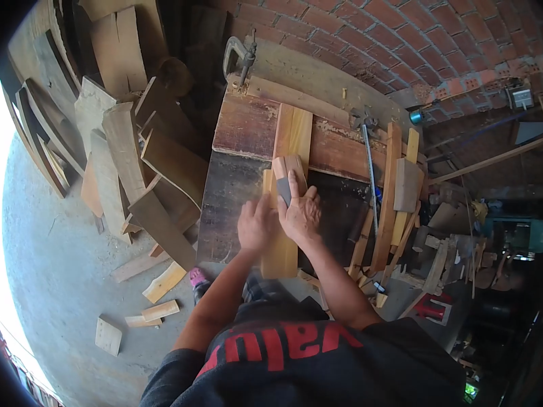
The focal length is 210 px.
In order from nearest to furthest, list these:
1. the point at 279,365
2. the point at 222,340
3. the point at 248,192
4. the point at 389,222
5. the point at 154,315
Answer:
the point at 279,365 < the point at 222,340 < the point at 248,192 < the point at 389,222 < the point at 154,315

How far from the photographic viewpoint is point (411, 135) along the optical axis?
0.679m

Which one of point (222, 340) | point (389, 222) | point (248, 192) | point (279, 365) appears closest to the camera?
point (279, 365)

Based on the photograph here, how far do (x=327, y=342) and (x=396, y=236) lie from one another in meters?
0.592

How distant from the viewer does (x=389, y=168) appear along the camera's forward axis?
63.1cm

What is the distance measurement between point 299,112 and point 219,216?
0.341 meters

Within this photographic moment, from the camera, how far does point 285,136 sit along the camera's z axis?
518 millimetres

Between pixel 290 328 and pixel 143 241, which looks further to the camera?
pixel 143 241

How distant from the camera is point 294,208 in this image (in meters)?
0.448

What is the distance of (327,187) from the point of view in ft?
1.996

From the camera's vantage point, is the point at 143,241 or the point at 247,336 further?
the point at 143,241

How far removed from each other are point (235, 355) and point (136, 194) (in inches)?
31.36

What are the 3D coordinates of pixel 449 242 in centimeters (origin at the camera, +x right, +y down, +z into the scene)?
(137.9, 30.5, 117.5)

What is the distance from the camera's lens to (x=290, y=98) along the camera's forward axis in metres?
0.531

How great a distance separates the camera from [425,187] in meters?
0.757

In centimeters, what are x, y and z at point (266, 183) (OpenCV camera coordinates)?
(-1.3, -4.9, 51.6)

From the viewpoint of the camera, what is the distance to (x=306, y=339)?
0.220m

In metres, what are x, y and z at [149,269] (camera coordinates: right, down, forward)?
(-0.741, 0.393, 1.064)

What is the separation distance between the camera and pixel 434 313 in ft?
5.027

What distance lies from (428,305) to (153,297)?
2.624 m

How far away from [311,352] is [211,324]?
0.537 ft

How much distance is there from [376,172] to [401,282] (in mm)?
1687

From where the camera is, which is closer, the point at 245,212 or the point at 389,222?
the point at 245,212
